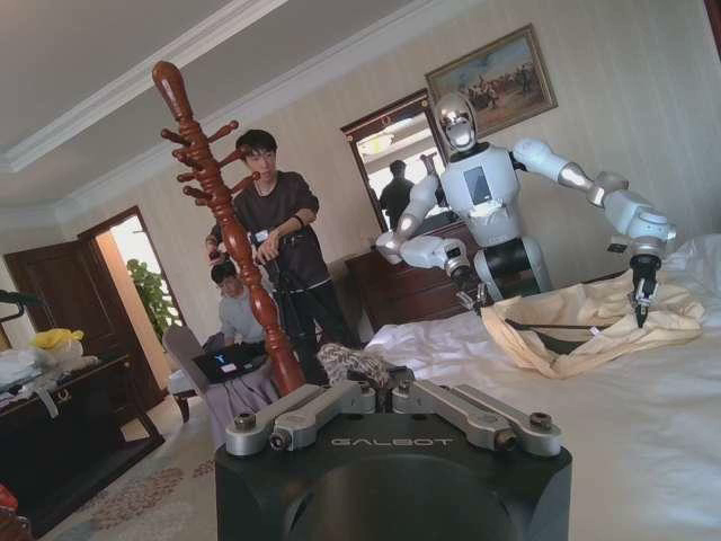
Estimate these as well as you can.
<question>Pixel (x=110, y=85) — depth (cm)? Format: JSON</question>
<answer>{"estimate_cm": 308.1}</answer>
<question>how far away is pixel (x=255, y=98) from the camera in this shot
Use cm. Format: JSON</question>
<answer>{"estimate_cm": 388.1}</answer>
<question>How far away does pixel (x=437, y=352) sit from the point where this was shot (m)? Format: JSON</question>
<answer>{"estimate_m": 1.401}</answer>
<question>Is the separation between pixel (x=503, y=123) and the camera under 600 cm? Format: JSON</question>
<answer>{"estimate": true}</answer>
